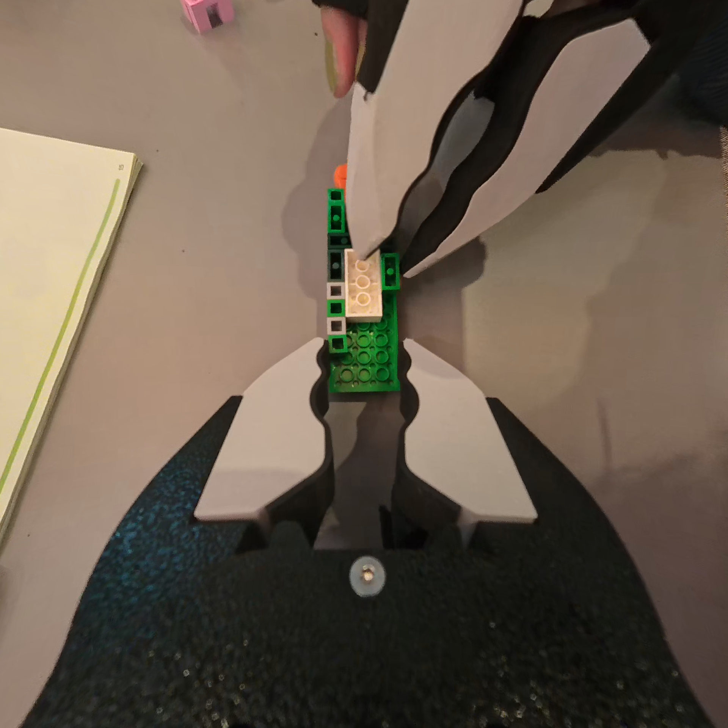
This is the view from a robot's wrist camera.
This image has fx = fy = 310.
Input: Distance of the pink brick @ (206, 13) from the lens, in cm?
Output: 17.6 cm or so.
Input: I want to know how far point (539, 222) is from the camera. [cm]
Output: Close to 17.6 cm.
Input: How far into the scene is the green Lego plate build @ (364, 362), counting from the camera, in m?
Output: About 0.140 m.
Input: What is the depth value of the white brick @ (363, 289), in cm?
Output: It's 13.6 cm away.
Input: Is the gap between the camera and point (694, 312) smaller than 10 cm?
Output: no
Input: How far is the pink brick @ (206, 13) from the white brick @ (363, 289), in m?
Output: roughly 0.196 m
